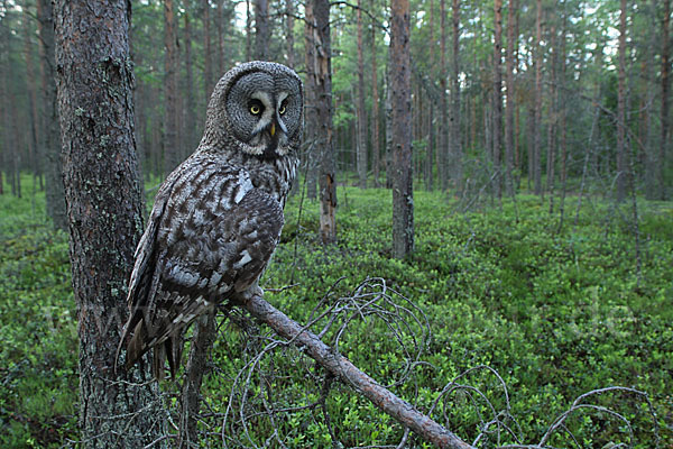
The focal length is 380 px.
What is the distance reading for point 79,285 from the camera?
262 centimetres

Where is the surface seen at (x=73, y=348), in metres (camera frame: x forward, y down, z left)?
(4.72, 1.55, 3.29)

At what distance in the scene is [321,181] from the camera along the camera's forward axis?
26.7 feet

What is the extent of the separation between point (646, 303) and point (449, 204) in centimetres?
845

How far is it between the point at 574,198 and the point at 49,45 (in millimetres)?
19925

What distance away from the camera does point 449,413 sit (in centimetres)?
372

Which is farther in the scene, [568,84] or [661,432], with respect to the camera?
[568,84]

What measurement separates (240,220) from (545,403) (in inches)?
148

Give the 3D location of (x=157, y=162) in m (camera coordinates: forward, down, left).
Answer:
(30.39, -5.01, 14.40)

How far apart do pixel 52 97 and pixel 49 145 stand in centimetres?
133

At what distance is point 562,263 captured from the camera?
315 inches

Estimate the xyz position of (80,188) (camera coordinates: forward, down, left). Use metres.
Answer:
(2.53, -0.24, 1.72)

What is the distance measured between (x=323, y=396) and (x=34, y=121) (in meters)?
31.3

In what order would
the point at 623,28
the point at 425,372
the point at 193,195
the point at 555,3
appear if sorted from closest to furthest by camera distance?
the point at 193,195 < the point at 425,372 < the point at 623,28 < the point at 555,3

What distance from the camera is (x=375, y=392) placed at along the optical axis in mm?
1615

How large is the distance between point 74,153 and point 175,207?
3.64ft

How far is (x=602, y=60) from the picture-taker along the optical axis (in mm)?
28516

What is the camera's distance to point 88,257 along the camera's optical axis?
2.58 m

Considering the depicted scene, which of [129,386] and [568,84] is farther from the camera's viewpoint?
[568,84]

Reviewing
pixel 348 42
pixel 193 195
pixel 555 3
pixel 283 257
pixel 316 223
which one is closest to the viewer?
pixel 193 195

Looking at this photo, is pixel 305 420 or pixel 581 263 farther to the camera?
pixel 581 263

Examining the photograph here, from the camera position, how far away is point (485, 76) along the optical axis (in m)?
20.9

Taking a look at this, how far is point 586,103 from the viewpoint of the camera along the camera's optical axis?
24828 mm
